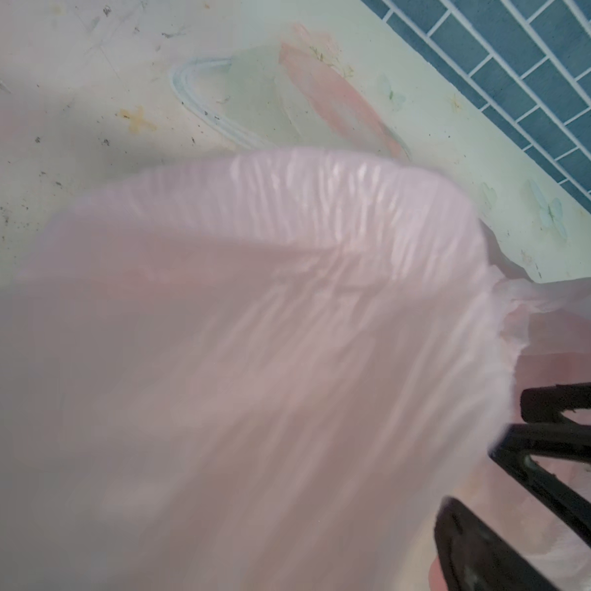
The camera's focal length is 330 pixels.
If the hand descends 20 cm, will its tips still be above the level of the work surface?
Nope
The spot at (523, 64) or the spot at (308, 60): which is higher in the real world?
The spot at (523, 64)
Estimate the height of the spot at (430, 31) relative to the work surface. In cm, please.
~1.6 cm
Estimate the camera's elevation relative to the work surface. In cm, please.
~21.2 cm
